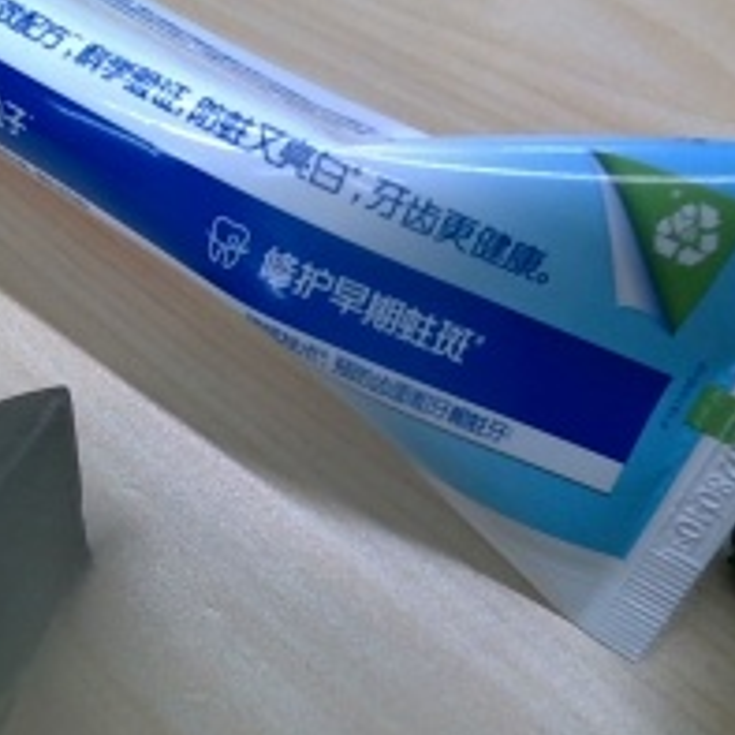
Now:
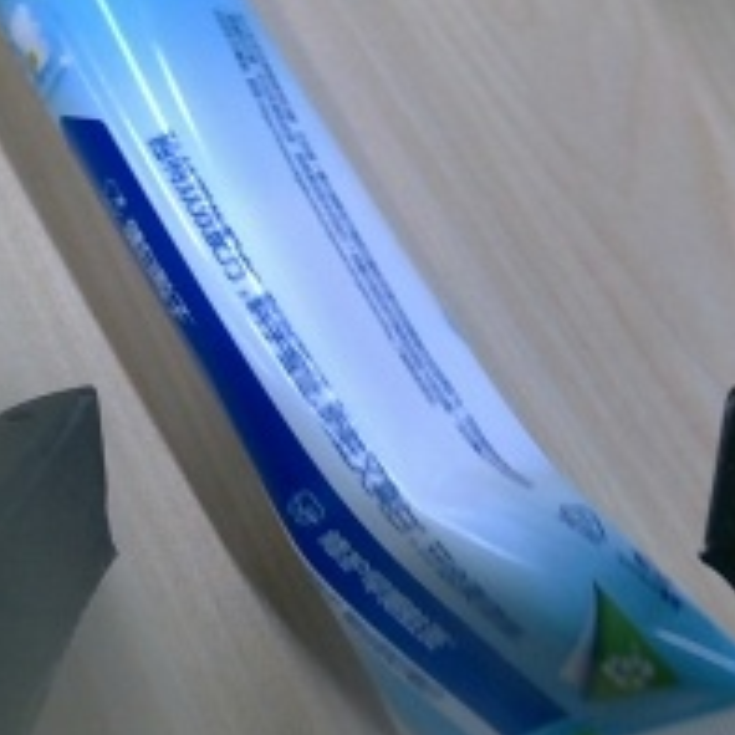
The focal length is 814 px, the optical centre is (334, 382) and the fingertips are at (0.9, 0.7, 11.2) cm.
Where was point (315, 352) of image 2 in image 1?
[161, 69]
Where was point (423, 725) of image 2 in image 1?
[505, 492]
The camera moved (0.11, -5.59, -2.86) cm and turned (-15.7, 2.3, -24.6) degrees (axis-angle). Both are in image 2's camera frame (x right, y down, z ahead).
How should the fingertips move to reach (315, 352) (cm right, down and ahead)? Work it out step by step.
Same point in image 1: (161, 69)
Lens distortion: small
Corrected for the turn = (161, 69) rotated by (15.7, -2.3, 24.6) degrees = (321, -286)
Disparity in y = -286 - 352 = -638 px
Pixels from centre = -286 - 382 = -668 px
Depth = (focal length * move down - pixels from centre * move ahead) / disparity = (814 * (-5.59) - (-668) * (-2.86)) / (-638) = (-4550.26 - 1910.48) / (-638) = -6460.74 / (-638) = 10.1 cm
Right of the camera = (x - centre x) * depth / focal length = (315 - 334) * 10.1 / 814 = -0.2 cm
Down from the camera = (y - centre y) * depth / focal length = (352 - 382) * 10.1 / 814 = -0.4 cm
From the fingertips = (right, down, depth) - fingertips = (-0.2, -0.4, 10.1) - (0.9, 0.7, 11.2) = (-1.1, -1.1, -1.1) cm
Is that point where the fingertips would close? maybe
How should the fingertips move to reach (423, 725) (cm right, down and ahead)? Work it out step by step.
Same point in image 1: (505, 492)
Lens distortion: small
Corrected for the turn = (505, 492) rotated by (15.7, -2.3, 24.6) degrees = (457, 328)
Disparity in y = 328 - 725 = -397 px
Pixels from centre = 328 - 382 = -54 px
Depth = (focal length * move down - pixels from centre * move ahead) / disparity = (814 * (-5.59) - (-54) * (-2.86)) / (-397) = (-4550.26 - 154.44) / (-397) = -4704.7 / (-397) = 11.9 cm
Right of the camera = (x - centre x) * depth / focal length = (423 - 334) * 11.9 / 814 = 1.3 cm
Down from the camera = (y - centre y) * depth / focal length = (725 - 382) * 11.9 / 814 = 5.0 cm
From the fingertips = (right, down, depth) - fingertips = (1.3, 5.0, 11.9) - (0.9, 0.7, 11.2) = (0.4, 4.3, 0.7) cm
Is that point where the fingertips would close? no
